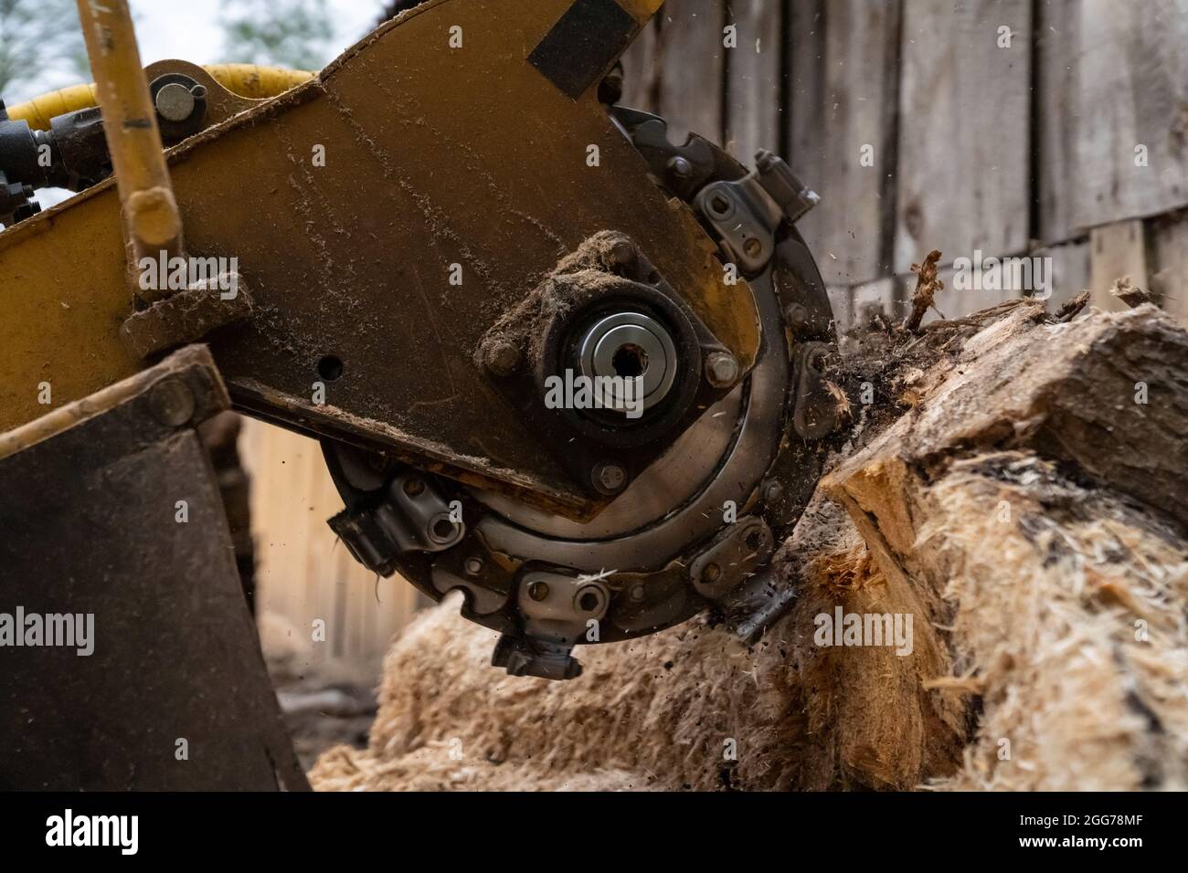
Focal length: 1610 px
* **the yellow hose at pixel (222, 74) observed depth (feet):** 5.2
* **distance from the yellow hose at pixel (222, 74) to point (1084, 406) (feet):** 2.8
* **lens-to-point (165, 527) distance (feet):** 4.2
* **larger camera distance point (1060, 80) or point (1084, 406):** point (1060, 80)
